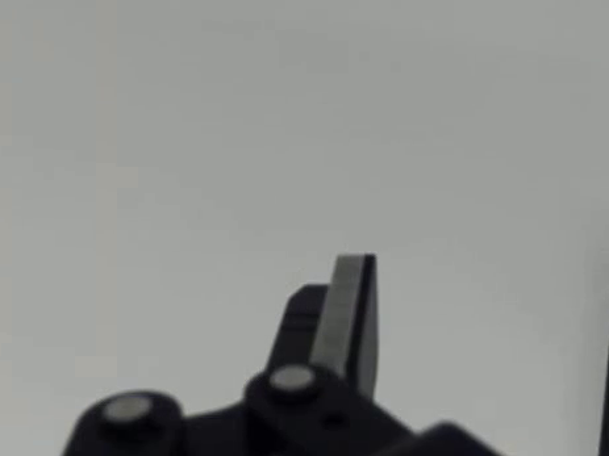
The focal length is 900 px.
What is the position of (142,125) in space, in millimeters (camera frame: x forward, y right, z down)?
(274, -46, -31)

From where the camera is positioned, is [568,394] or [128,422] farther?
[568,394]

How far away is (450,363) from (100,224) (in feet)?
0.360

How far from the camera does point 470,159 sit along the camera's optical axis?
25.2 centimetres

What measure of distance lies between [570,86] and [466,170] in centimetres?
3.8

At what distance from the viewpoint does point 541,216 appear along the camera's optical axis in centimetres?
24.6

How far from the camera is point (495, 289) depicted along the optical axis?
0.816ft

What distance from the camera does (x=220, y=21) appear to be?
270mm

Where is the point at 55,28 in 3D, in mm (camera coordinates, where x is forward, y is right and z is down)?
(281, -73, -60)

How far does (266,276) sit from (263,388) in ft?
0.480

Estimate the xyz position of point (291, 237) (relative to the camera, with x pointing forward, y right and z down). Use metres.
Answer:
(0.263, -0.003, 0.002)

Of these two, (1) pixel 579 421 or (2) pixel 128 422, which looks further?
(1) pixel 579 421

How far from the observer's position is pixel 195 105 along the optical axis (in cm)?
27.1

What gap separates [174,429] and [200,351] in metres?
0.158

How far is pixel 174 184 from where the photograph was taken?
0.271m

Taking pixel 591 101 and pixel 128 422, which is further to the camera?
pixel 591 101

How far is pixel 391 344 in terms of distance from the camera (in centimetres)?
25.6

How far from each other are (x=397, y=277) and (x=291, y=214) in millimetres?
36

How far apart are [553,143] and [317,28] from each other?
7.7 cm

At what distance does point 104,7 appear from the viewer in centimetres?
27.8

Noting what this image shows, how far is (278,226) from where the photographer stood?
26.4 centimetres
